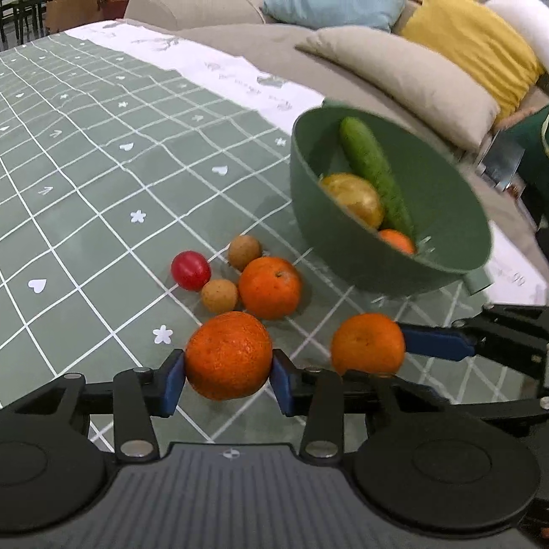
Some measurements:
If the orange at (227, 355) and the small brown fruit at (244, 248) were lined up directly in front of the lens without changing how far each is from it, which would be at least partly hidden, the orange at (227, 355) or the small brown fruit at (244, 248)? The small brown fruit
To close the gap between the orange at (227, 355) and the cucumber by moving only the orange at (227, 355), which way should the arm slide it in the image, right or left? Right
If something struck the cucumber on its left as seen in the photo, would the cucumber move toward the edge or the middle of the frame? The edge
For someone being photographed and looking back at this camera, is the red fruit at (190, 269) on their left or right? Right
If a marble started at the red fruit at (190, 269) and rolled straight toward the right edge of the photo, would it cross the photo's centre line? Yes
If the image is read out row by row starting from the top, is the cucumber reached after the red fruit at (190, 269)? No
